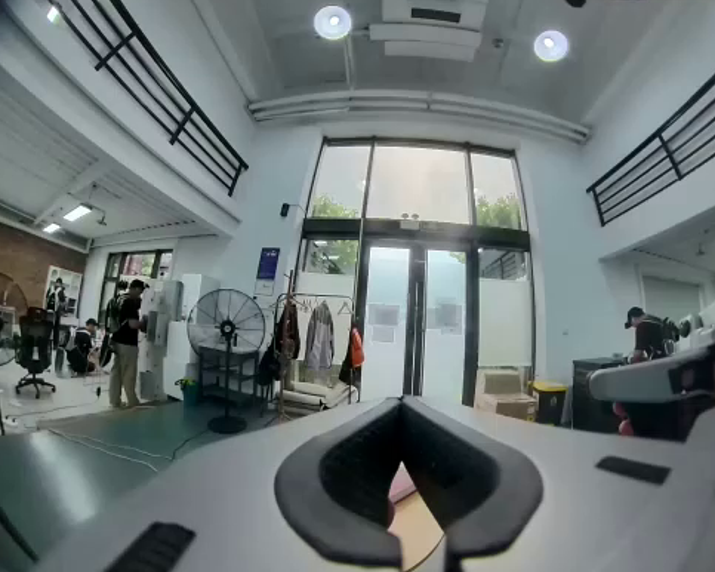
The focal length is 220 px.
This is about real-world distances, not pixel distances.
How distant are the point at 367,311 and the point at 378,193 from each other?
73.85 inches

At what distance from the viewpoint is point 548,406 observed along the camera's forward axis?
1827mm

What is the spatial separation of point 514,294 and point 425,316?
1.402m

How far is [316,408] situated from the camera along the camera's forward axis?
256.5 cm

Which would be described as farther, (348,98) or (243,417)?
(348,98)

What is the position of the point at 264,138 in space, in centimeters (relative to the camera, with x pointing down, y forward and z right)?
(-272.7, 372.7, -182.4)

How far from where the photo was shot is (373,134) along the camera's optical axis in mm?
3619

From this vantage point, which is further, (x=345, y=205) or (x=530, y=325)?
(x=345, y=205)

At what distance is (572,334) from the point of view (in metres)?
2.187

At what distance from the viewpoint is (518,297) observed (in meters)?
2.729

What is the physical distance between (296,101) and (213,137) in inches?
57.68

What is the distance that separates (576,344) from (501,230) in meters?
2.059

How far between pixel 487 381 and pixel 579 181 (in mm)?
3917

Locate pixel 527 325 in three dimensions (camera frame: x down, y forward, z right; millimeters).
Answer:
(570, 2614, 2441)

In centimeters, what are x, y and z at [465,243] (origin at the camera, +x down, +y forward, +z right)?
(-64.4, 301.5, 157.9)

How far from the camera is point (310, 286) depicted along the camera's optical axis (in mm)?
3311

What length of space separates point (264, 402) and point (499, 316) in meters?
3.404

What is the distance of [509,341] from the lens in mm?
2616

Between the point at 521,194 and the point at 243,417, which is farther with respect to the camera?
the point at 521,194

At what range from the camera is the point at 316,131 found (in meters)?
3.601

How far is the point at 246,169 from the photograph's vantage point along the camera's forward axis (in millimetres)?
3597
